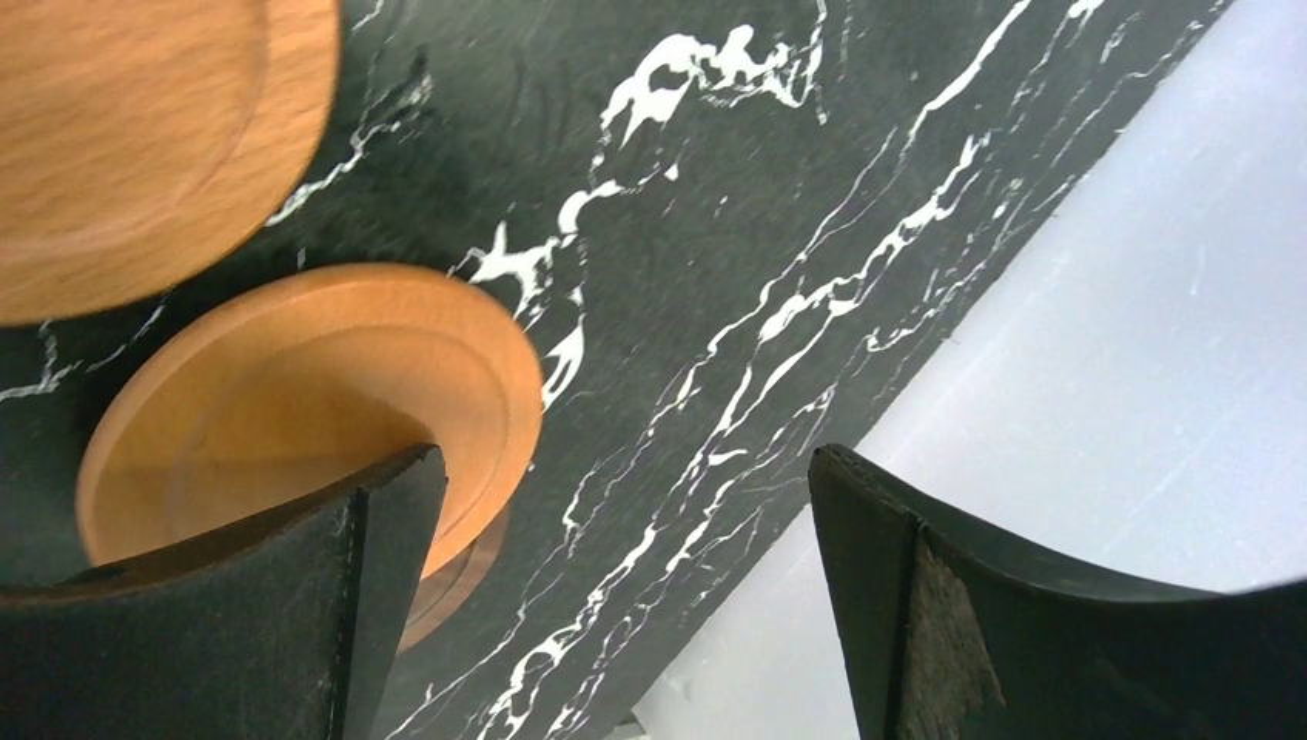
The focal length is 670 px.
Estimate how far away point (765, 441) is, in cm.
28.2
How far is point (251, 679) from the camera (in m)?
0.080
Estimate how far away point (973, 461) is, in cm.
36.2
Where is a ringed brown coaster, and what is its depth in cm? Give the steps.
Pixel: (361, 361)
Edges: (108, 409), (540, 425)
Apparent size = sqrt((540 - 108)**2 + (425 - 409)**2) = 432 px
True size ~ 8.6 cm
Distance from the camera = focal length * true size / apparent size = 670 * 8.6 / 432 = 13.3 cm
